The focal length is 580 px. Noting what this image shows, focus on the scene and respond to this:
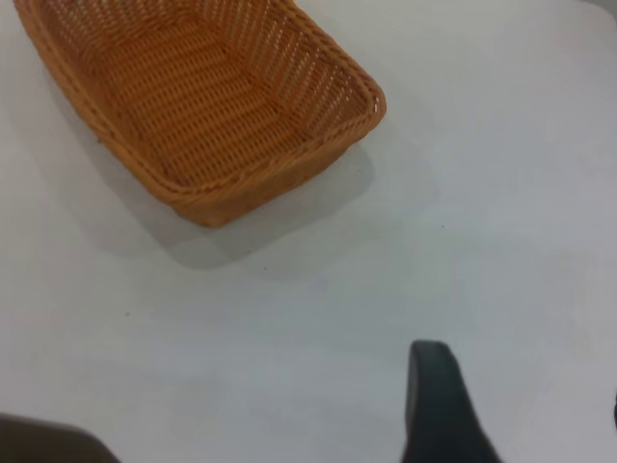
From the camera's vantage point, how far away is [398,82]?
0.598 meters

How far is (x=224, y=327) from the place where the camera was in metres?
0.449

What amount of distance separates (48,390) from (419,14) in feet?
1.725

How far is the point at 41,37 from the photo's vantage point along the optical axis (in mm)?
428

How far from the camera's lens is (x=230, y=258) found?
48.1cm

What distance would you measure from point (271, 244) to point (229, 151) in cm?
10.0

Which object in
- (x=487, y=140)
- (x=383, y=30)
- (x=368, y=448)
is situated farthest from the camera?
(x=383, y=30)

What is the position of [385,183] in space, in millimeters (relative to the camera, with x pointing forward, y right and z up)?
(531, 74, 48)

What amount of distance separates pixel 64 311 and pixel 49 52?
0.620ft

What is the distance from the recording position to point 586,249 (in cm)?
51.0

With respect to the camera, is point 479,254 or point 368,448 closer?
point 368,448

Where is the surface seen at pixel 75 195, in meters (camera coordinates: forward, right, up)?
(0.500, -0.193, 0.035)

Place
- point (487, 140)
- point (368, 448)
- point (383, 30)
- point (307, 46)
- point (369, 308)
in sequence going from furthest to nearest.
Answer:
point (383, 30)
point (487, 140)
point (307, 46)
point (369, 308)
point (368, 448)

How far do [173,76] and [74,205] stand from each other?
0.535ft

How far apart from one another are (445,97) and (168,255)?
1.042 ft

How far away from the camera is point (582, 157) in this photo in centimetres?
56.4

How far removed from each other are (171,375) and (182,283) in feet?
0.245

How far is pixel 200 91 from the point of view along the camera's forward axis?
22.19 inches

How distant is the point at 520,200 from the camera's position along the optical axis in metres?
0.532

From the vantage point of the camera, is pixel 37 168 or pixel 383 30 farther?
pixel 383 30

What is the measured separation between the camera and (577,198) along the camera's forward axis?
0.538m

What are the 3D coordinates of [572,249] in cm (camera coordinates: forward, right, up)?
(50.9, 23.1, -1.1)

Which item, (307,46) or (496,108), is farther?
(496,108)
